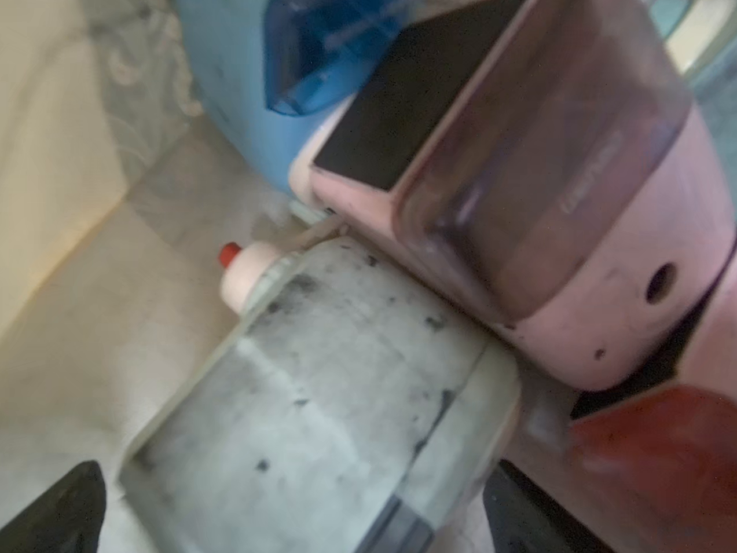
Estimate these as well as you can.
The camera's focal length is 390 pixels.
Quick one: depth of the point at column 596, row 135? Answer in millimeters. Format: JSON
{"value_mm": 83}
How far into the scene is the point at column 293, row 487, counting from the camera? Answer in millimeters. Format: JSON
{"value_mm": 76}
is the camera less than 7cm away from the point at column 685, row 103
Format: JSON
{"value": false}
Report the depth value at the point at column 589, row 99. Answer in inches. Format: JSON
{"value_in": 3.2}
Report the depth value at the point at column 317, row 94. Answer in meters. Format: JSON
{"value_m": 0.122}
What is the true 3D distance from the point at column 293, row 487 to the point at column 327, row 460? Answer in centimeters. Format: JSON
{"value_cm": 0.8}
